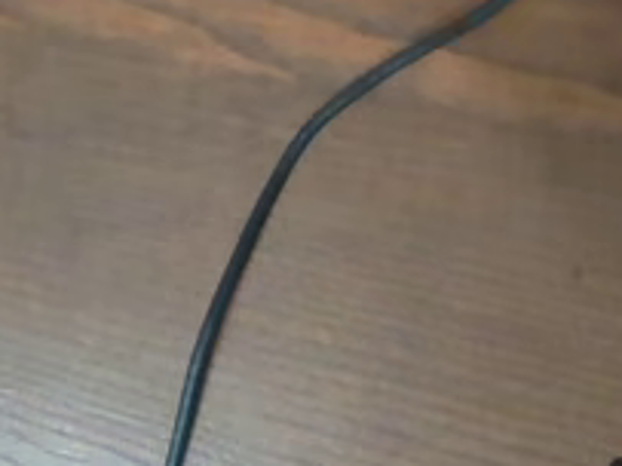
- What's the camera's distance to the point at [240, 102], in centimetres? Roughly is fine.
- Estimated at 34 cm.
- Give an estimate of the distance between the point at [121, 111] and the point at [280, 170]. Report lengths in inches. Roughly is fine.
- Roughly 2 in.
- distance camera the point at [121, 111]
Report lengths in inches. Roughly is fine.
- Depth: 13 in.
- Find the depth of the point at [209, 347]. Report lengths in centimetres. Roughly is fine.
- About 33 cm from the camera.
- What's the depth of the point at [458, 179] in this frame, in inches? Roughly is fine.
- It's 13 in away.
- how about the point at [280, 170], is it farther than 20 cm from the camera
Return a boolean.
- true
